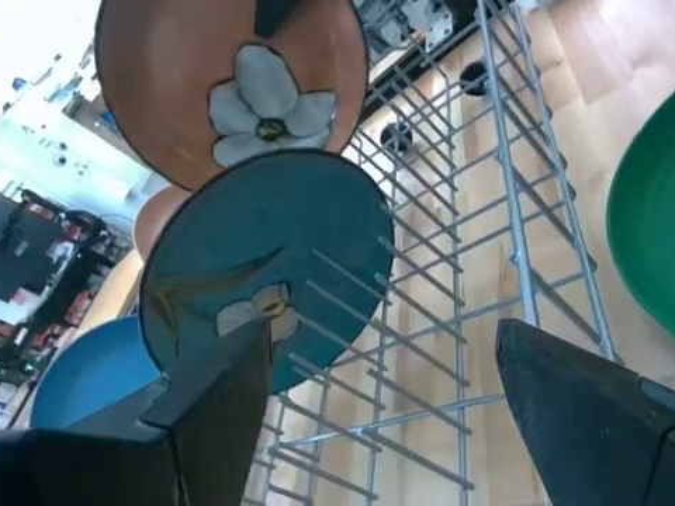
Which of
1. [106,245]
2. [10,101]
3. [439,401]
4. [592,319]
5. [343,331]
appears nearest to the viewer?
[592,319]

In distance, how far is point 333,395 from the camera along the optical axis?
1.487ft

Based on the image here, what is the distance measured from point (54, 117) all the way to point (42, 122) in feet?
0.561

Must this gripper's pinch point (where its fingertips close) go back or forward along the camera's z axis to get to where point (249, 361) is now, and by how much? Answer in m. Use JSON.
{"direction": "back", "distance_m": 0.023}

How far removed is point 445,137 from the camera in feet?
1.788

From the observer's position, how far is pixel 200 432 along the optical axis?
65 mm

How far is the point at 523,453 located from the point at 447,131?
0.390 m

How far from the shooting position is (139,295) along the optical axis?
0.906ft

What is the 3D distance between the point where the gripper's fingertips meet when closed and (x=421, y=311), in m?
0.289

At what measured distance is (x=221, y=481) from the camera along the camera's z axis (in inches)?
2.93

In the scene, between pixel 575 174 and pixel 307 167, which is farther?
pixel 575 174

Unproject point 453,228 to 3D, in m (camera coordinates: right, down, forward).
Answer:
(0.115, -0.024, 0.451)

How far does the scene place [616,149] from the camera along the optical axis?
361mm

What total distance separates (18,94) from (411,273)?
5.577 metres

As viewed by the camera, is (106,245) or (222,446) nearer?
(222,446)

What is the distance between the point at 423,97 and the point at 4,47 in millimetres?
5415

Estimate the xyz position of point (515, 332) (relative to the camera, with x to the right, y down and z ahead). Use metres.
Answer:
(0.038, 0.017, 0.097)

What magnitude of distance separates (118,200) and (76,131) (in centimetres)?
85.8

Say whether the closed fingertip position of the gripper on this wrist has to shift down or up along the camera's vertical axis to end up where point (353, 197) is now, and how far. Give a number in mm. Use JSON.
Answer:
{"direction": "up", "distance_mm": 62}

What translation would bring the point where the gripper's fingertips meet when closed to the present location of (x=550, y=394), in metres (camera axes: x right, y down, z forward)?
(0.027, 0.006, -0.027)

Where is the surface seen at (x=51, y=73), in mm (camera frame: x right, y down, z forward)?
(-2979, -1867, 4764)

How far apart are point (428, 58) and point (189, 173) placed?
0.433m

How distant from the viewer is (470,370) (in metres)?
0.351

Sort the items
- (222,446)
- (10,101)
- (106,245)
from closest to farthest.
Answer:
1. (222,446)
2. (106,245)
3. (10,101)

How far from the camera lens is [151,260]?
0.887 feet

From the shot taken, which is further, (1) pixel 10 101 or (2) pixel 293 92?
(1) pixel 10 101

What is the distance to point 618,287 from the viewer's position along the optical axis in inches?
11.78
